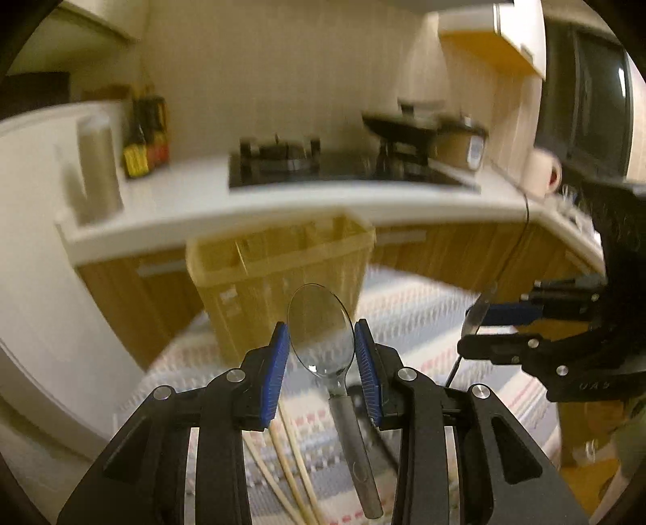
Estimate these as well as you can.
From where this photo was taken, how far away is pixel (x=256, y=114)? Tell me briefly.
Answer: Maybe 761 millimeters.
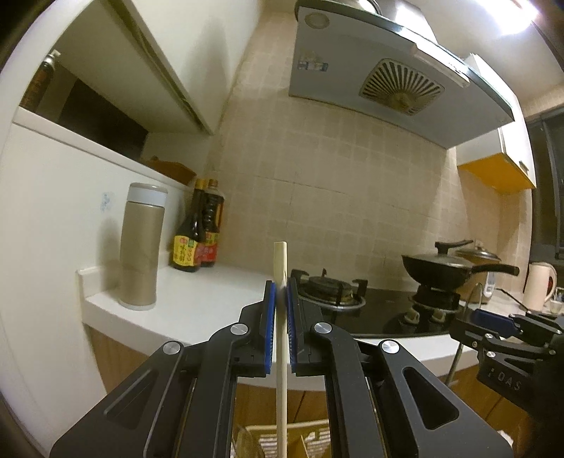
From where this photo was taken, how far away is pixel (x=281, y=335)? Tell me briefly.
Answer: Maybe 119 millimeters.
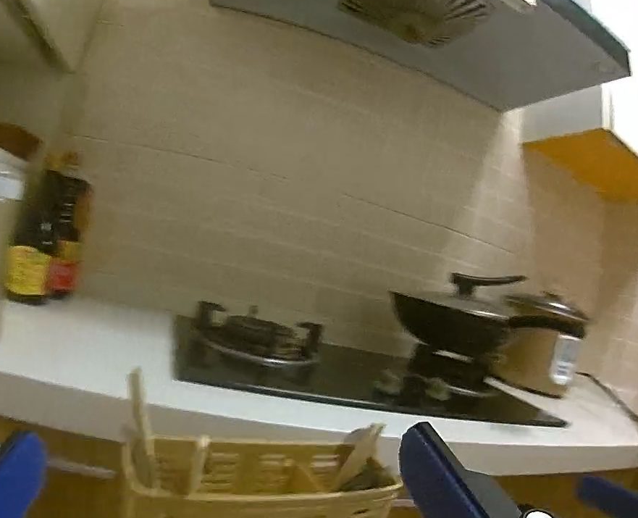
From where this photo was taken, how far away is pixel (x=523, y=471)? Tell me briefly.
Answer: Maybe 570 millimeters.
